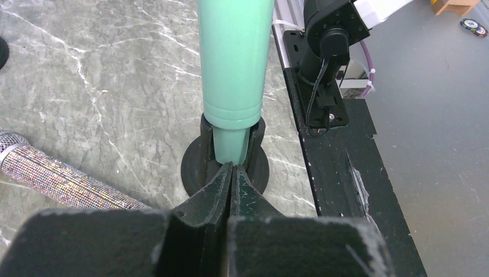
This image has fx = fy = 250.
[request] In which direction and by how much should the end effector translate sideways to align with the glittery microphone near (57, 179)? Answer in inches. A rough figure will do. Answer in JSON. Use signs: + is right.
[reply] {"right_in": -8}
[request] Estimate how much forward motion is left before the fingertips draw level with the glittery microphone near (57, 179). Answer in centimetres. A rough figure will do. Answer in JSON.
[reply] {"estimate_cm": 5}
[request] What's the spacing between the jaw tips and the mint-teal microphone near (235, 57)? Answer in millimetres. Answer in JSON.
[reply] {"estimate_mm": 66}
